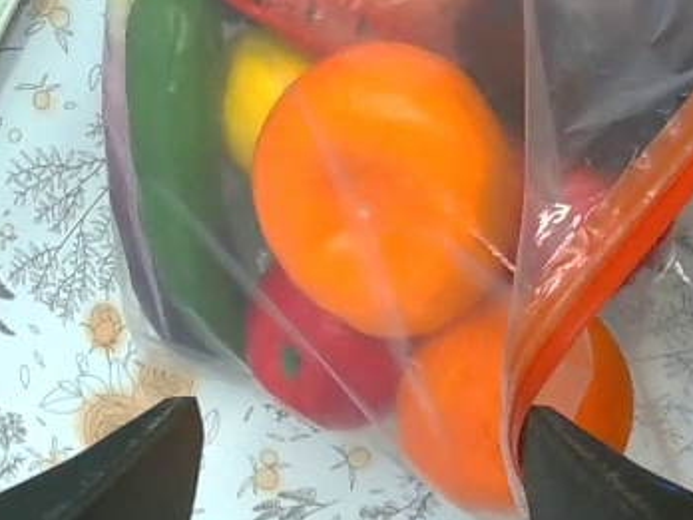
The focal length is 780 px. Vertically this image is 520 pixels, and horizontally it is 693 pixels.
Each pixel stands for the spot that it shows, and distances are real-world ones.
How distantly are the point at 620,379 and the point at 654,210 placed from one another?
0.112 m

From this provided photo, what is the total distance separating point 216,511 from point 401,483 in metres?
0.096

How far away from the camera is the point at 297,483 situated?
14.31 inches

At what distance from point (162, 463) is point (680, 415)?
0.257 m

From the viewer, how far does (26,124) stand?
367mm

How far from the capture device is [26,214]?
0.375m

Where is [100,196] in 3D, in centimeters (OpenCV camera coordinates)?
(-11.3, -2.9, 36.4)

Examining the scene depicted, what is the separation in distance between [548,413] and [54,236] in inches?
11.77

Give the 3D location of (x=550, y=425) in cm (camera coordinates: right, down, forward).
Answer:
(3.3, 2.7, 12.6)

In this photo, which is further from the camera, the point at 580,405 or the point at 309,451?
the point at 309,451

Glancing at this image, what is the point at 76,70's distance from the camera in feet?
1.169

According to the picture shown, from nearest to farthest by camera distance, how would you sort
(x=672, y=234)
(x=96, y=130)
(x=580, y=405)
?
1. (x=580, y=405)
2. (x=672, y=234)
3. (x=96, y=130)

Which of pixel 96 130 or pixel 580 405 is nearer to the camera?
pixel 580 405

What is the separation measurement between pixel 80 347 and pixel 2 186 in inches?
3.31

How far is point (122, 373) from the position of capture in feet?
1.235

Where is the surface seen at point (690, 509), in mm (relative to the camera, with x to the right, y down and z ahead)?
(41, 29, 89)

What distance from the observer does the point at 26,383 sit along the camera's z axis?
1.284 feet

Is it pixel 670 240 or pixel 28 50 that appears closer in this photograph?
pixel 670 240

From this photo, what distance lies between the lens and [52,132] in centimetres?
36.4

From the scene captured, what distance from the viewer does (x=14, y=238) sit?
1.242 feet

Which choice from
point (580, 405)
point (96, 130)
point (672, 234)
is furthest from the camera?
point (96, 130)

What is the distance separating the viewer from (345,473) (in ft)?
1.169
